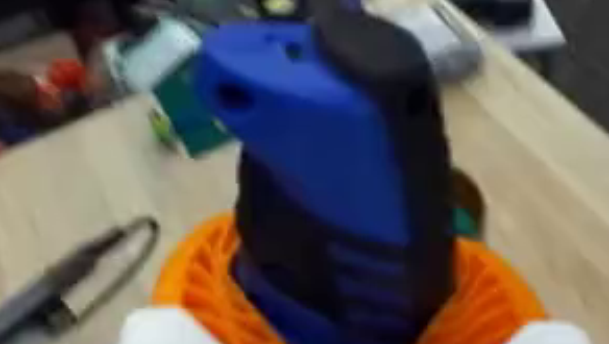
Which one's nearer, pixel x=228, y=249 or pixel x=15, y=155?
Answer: pixel x=228, y=249
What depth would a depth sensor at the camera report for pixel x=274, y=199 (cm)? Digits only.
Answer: 16.2
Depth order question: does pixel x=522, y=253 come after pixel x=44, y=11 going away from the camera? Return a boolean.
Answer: False
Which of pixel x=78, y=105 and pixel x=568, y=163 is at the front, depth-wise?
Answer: pixel x=568, y=163
